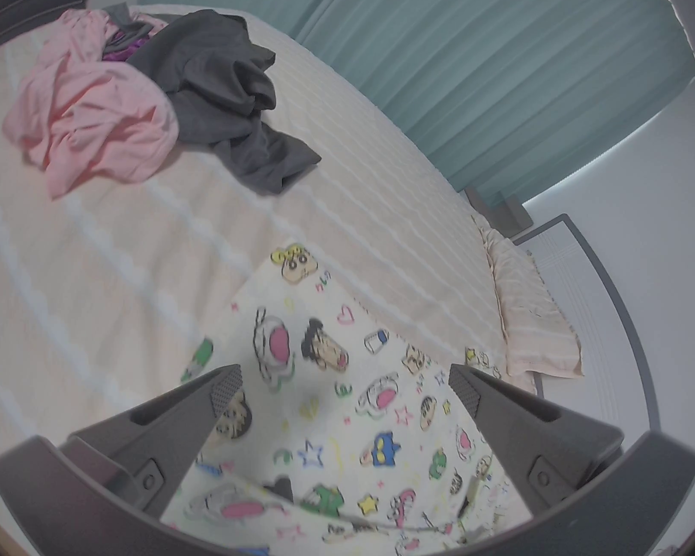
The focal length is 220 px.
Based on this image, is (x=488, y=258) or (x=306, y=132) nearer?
(x=306, y=132)

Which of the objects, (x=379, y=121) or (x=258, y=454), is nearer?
(x=258, y=454)

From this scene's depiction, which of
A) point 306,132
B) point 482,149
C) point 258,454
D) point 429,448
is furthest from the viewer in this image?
point 482,149

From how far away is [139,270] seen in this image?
0.460ft

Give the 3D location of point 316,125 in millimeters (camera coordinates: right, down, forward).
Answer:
(-67, -329, 413)

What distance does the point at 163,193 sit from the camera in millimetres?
174

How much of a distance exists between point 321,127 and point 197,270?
413mm

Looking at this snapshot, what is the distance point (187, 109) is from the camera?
182mm

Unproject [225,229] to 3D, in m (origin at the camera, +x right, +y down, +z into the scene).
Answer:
(-0.124, -0.048, 0.205)

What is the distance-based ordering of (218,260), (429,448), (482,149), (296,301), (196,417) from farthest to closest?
(482,149)
(429,448)
(296,301)
(218,260)
(196,417)

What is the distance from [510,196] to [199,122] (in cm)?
178.0

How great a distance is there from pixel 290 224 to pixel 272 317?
11.9cm

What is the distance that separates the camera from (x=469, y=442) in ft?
0.965

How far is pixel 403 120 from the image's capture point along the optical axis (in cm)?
108.0

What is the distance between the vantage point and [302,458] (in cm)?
15.9

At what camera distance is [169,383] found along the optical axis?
12.8 centimetres

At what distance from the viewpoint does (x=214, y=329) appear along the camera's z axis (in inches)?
6.38

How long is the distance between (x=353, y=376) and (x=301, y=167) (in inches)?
10.84

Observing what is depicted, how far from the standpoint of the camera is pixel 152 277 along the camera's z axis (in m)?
0.146

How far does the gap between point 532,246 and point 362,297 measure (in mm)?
1291

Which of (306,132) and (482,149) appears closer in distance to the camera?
(306,132)

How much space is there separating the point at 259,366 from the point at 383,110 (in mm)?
1385

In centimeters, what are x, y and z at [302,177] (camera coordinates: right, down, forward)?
(-6.8, -15.1, 31.0)
